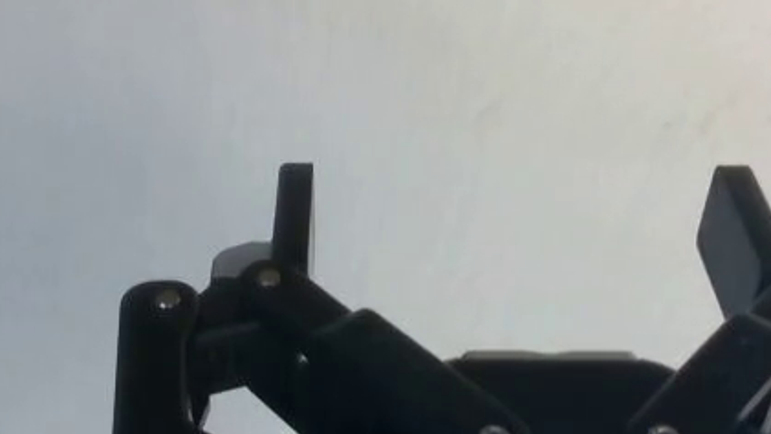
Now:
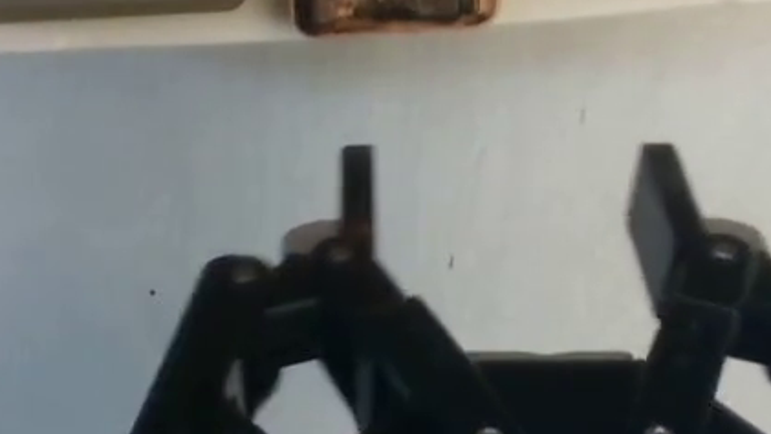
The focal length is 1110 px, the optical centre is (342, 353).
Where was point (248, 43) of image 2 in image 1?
out of view
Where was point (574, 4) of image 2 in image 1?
out of view
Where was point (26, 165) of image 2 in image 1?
out of view
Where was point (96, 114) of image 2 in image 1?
out of view
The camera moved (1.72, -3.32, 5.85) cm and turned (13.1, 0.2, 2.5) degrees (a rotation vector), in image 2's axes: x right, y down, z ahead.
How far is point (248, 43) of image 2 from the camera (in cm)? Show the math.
In image 1: out of view, so can't triangulate
Depth by eye ≈ 39.3 cm
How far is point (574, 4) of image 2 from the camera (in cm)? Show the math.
In image 1: out of view, so can't triangulate
Depth by eye ≈ 38.2 cm
